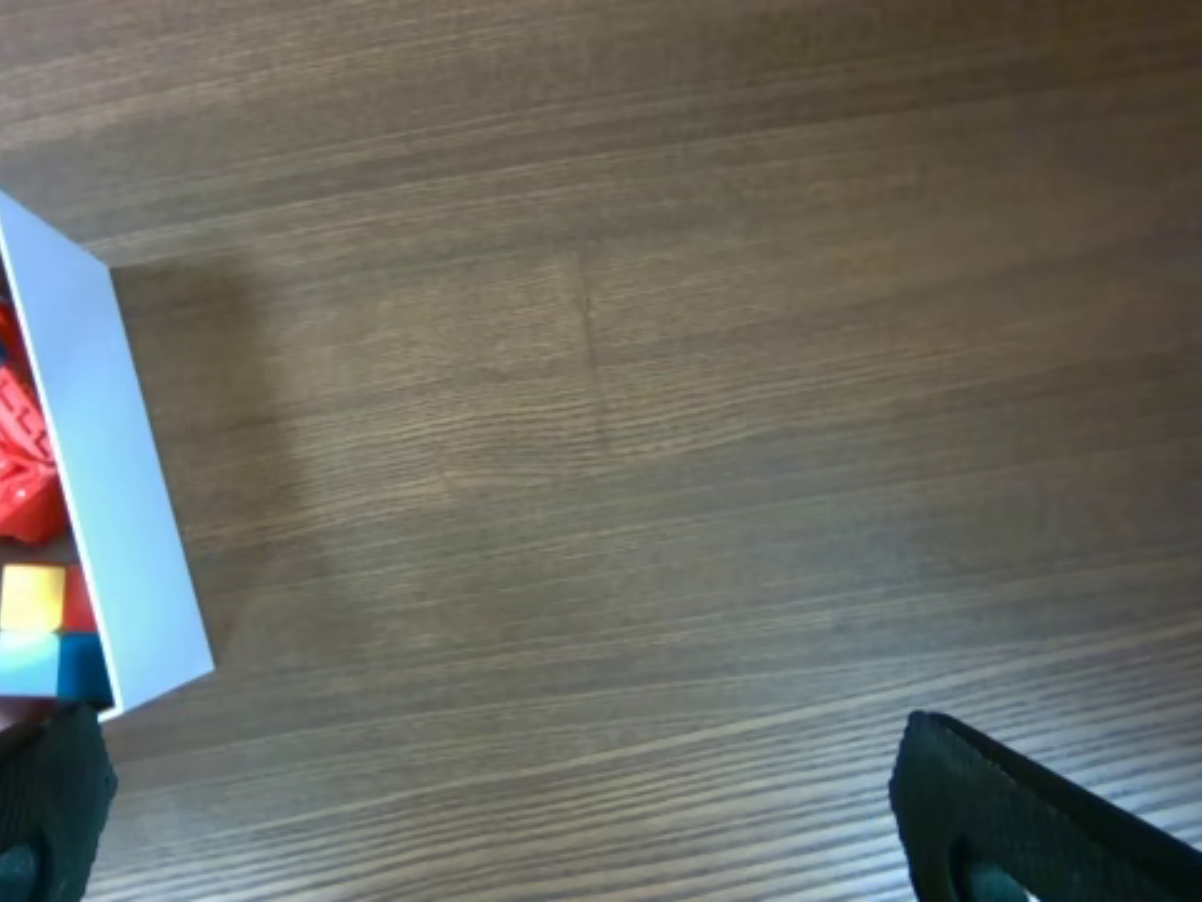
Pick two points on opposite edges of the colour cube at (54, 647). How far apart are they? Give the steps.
Physical span ≈ 4.7 cm
Edge pixels: (52, 694), (59, 567)
Apparent span = sqrt((59 - 52)^2 + (694 - 567)^2) = 127 px
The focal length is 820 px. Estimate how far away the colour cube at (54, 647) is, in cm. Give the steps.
Distance from the camera = focal length * physical span / apparent span = 820 * 4.7 / 127 = 30.3 cm
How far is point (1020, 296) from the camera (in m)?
0.38
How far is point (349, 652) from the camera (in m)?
0.35
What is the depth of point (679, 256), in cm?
37.7
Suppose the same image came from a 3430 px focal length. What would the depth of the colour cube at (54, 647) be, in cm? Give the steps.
Distance from the camera = focal length * physical span / apparent span = 3430 * 4.7 / 127 = 126.9 cm
